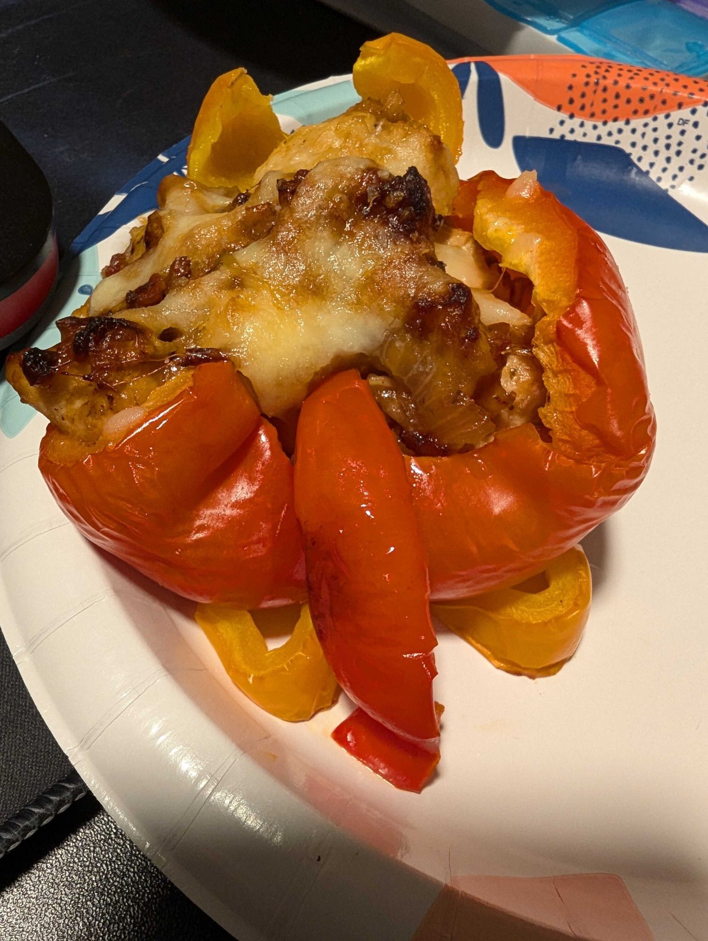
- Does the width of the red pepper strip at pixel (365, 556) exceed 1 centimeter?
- yes
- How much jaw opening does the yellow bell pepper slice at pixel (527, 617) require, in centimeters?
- approx. 2.7 centimeters
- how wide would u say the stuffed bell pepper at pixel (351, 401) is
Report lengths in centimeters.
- approx. 10.9 centimeters
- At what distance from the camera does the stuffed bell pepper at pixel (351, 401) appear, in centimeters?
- approx. 16.5 centimeters
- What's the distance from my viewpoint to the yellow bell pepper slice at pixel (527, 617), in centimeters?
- approx. 19.0 centimeters
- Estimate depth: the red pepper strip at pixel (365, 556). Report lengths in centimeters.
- approx. 16.1 centimeters
